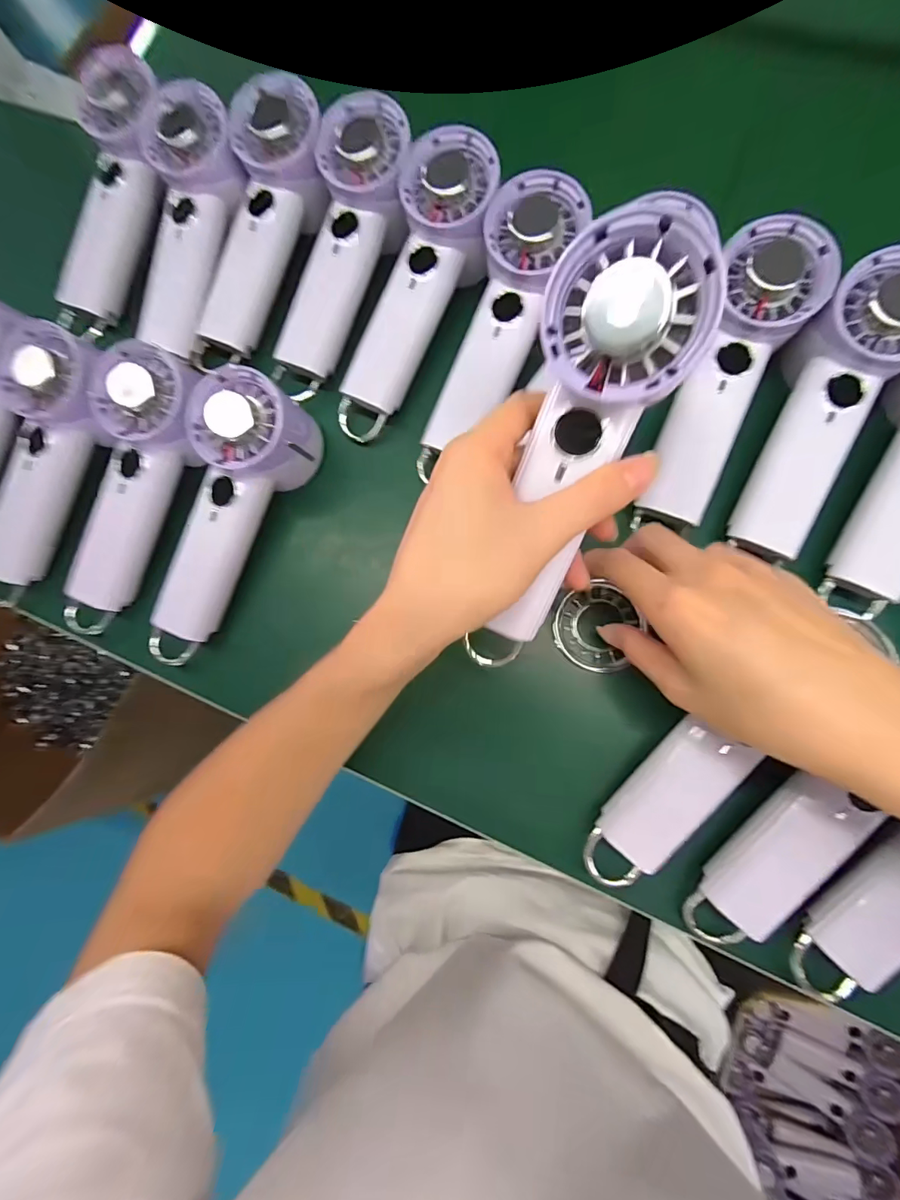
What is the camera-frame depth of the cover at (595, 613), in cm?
29.9
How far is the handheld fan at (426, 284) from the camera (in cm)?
31.6
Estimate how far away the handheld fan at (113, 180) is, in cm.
34.4
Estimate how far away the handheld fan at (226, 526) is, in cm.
31.7
